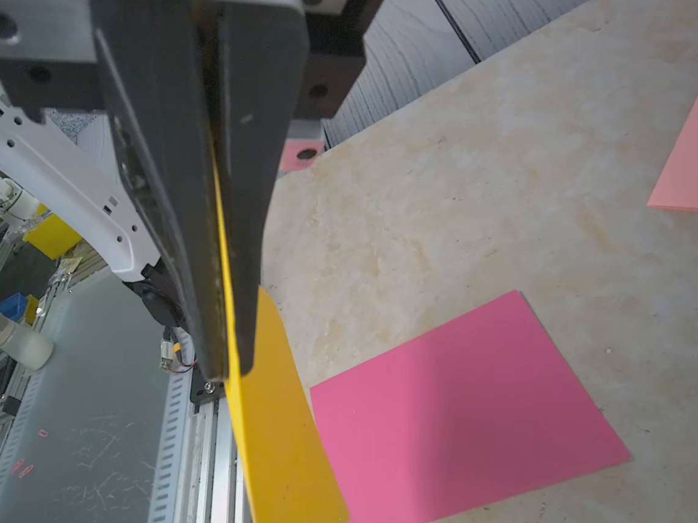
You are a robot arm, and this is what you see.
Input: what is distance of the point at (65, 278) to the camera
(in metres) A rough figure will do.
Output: 0.81
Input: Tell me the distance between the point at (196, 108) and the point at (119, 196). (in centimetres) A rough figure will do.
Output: 34
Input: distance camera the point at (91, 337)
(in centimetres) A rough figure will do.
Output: 64
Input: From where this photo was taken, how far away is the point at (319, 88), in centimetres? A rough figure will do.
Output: 14
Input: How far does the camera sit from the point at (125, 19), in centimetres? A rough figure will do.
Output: 8
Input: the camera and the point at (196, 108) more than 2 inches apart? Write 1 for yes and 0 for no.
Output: 1
